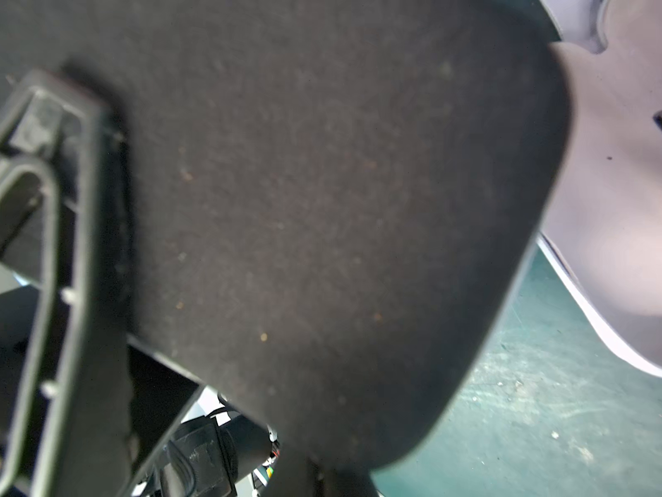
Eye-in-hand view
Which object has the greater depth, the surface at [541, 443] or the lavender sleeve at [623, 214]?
The surface at [541, 443]
